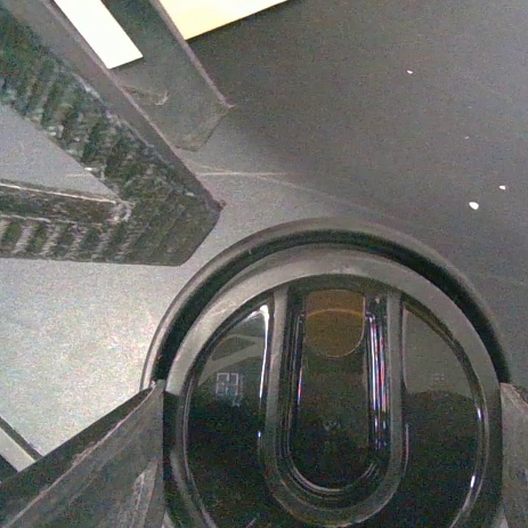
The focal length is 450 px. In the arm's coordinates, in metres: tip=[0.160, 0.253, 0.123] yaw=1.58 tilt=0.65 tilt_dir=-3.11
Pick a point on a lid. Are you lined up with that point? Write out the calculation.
Lid: pixel (331, 427)
Going straight down, the gripper lands at: (333, 411)
Error right in the image ≈ 0.000 m
Error up in the image ≈ -0.002 m
Image right, in the arm's axes = (cos(yaw), sin(yaw)) = (cos(1.58), sin(1.58)) = (-0.009, 1.000)
Image up, in the arm's axes = (-sin(yaw), cos(yaw)) = (-1.000, -0.009)
Move = error right × image right + error up × image up = 0.000 × (-0.009, 1.000) + (-0.002) × (-1.000, -0.009) = (0.002, 0.000) m
Goal = tip + move = (0.160, 0.253) + (0.002, 0.000) = (0.162, 0.253) m
Length of the move = √(0.002² + 0.000²) = 0.002 m
Lined up (within 0.02 m)? 0.002 < 0.02, so yes
